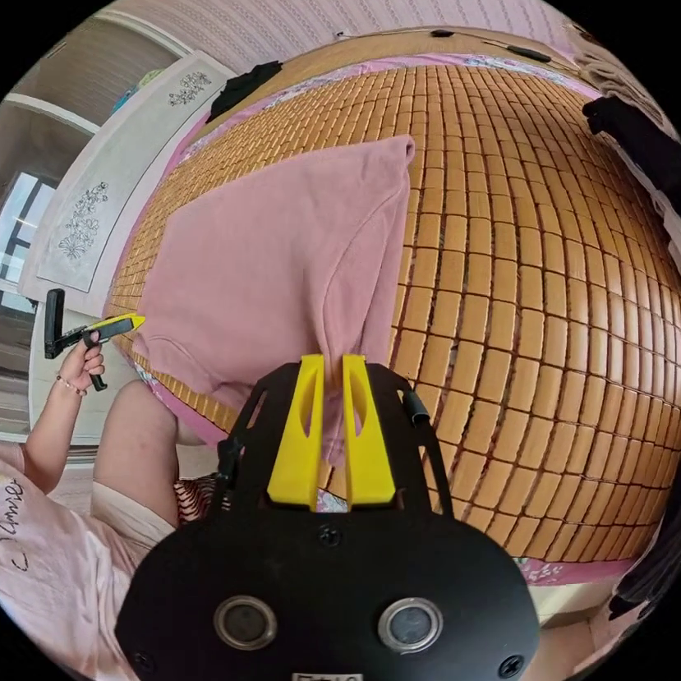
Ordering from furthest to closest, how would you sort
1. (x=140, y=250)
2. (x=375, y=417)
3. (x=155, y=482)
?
(x=140, y=250) > (x=155, y=482) > (x=375, y=417)

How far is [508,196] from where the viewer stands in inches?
6.36

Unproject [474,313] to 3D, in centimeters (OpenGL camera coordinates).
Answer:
(10.2, 2.2, -15.8)

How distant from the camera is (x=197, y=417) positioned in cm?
25.9

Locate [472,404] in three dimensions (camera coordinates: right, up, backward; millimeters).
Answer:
(95, -44, -146)

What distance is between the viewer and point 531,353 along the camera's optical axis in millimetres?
135

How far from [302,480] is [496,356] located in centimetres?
15.5

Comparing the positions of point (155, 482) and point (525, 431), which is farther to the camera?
point (155, 482)

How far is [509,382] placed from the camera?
0.452 feet

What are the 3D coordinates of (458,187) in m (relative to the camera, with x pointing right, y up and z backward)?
(0.118, 0.153, -0.185)

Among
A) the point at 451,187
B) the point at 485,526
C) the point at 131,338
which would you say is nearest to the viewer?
the point at 485,526

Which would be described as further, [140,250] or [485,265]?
[140,250]

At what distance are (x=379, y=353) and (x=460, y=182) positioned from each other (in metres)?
0.194

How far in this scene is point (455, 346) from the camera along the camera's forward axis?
0.160 meters

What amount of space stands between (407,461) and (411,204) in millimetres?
223

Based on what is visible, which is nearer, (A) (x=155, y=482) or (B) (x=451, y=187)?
(B) (x=451, y=187)

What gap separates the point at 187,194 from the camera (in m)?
0.481

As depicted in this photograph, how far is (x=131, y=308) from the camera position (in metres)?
0.472

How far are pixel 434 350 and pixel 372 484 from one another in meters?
0.128

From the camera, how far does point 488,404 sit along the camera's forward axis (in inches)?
5.55

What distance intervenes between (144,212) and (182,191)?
499 millimetres

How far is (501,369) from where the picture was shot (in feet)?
0.466

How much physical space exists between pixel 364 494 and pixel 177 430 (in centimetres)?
55.9
